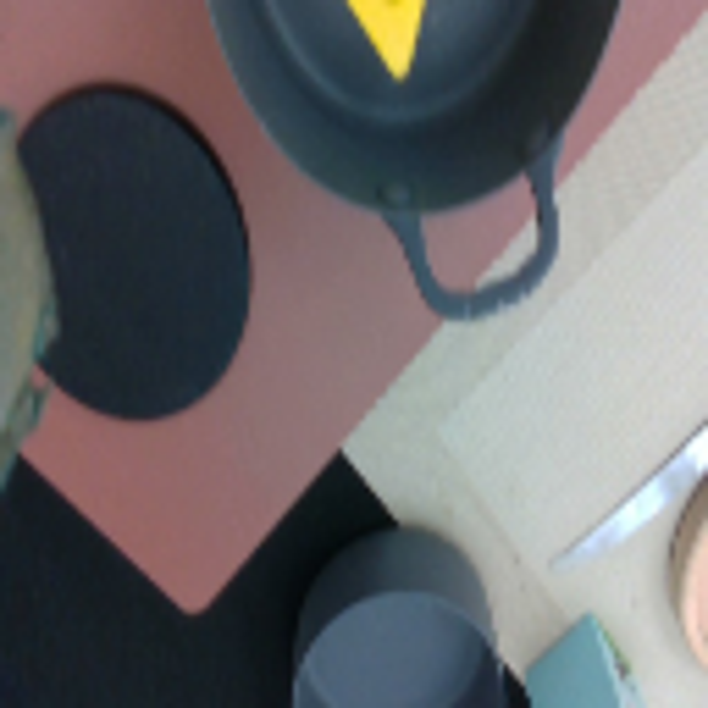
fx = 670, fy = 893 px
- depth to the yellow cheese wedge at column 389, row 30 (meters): 0.259
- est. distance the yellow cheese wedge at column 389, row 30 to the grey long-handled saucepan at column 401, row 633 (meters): 0.249
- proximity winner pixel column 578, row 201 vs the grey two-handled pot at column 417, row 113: grey two-handled pot at column 417, row 113
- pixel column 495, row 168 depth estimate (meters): 0.237
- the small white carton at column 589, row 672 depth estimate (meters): 0.372
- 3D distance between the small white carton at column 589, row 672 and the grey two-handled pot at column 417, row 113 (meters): 0.249
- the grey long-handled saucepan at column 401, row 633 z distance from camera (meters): 0.388
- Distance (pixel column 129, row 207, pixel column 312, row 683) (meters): 0.230
